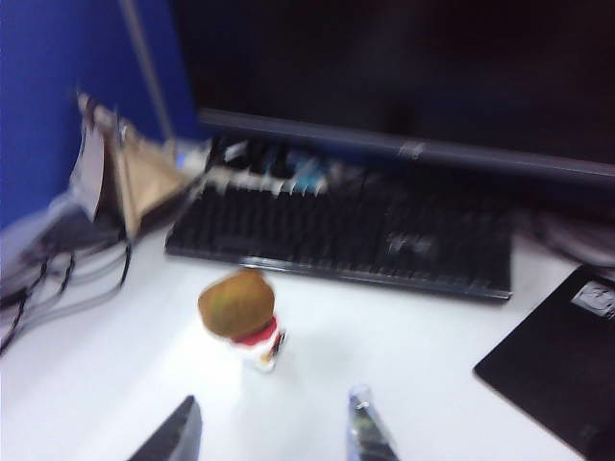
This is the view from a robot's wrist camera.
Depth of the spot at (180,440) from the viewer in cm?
7.9

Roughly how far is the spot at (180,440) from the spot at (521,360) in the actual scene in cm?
41.7

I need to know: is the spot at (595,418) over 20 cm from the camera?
Yes

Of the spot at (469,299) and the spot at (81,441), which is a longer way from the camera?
spot at (469,299)

